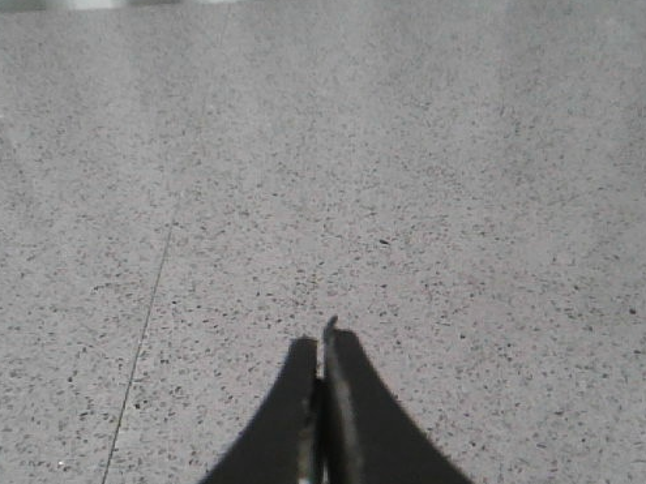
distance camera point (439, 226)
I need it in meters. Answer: It's about 0.364 meters away.
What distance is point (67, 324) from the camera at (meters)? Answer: 0.324 meters from the camera.
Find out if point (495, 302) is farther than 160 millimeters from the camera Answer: Yes.
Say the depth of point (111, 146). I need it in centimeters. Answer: 44.3 centimeters.
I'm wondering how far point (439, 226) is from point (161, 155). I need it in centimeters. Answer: About 19.4 centimeters.
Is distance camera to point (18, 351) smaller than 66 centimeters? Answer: Yes.
